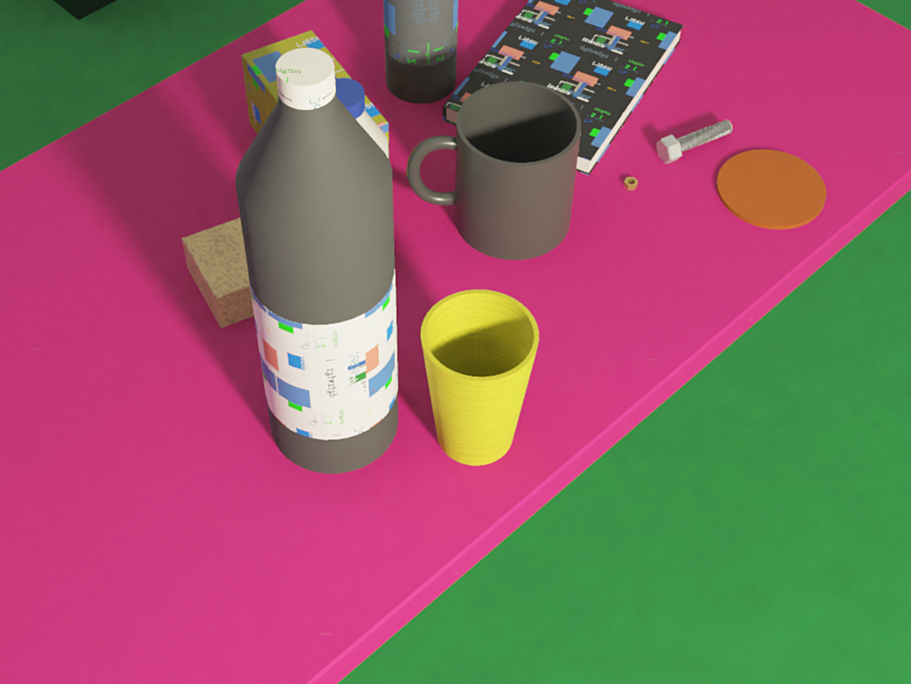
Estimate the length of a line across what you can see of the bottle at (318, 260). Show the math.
Physical size ≈ 8.4 cm
Edges: (248, 263), (393, 258)
Size in pixels = √((393 - 248)² + (263 - 258)²) = 145 px
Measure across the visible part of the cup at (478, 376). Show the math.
Physical size ≈ 6.7 cm
Edges: (425, 363), (525, 389)
Size in pixels = √((525 - 425)² + (389 - 363)²) = 103 px
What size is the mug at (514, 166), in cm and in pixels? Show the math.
Physical size ≈ 12.8 cm
Edges: (456, 228), (572, 105)
Size in pixels = √((572 - 456)² + (228 - 105)²) = 169 px
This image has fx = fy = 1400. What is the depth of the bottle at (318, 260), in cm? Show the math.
Depth = focal length · physical size / size in pixels = 1400 · 8.4 / 145 = 81.1 cm
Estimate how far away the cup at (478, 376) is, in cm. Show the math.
Depth = focal length · physical size / size in pixels = 1400 · 6.7 / 103 = 91.1 cm
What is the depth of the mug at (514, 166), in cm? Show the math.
Depth = focal length · physical size / size in pixels = 1400 · 12.8 / 169 = 106.0 cm
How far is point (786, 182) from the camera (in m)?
1.116
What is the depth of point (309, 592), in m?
0.881
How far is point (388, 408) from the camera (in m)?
0.919
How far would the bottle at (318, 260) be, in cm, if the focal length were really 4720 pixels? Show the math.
Depth = focal length · physical size / size in pixels = 4720 · 8.4 / 145 = 273.4 cm
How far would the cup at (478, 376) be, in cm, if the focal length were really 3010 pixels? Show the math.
Depth = focal length · physical size / size in pixels = 3010 · 6.7 / 103 = 195.8 cm
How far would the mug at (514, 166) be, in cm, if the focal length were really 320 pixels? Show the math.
Depth = focal length · physical size / size in pixels = 320 · 12.8 / 169 = 24.2 cm
